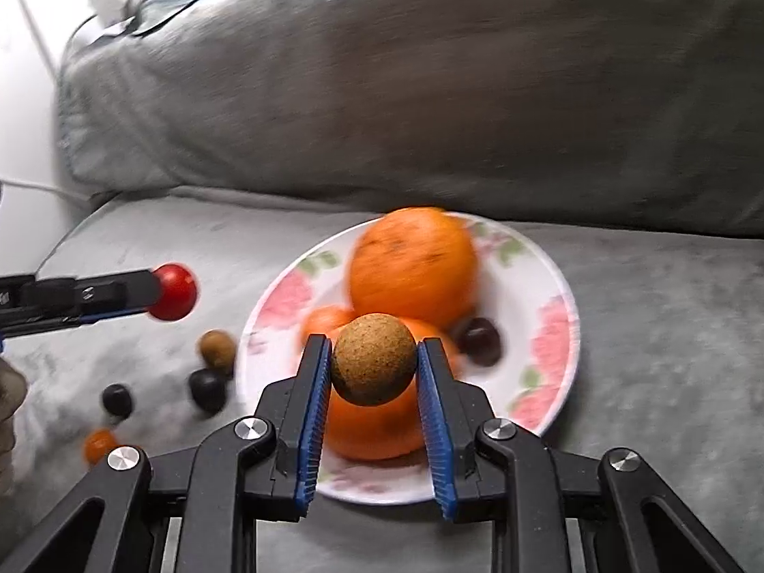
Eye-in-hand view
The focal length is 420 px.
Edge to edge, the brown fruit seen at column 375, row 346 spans 23 millimeters.
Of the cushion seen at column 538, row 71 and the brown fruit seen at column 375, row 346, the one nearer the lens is the brown fruit.
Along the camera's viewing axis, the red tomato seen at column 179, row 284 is 198 millimeters out.
